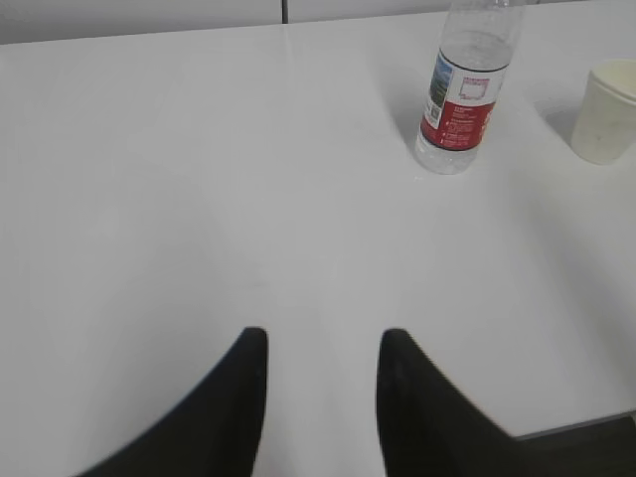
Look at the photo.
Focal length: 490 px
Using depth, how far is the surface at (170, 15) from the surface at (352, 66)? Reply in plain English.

About 26.0 centimeters.

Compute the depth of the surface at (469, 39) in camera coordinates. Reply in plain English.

I'd say 39.3 centimeters.

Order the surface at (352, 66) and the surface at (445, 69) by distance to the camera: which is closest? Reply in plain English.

The surface at (445, 69) sits closer.

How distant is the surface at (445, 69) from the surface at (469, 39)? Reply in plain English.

roughly 3.1 centimeters

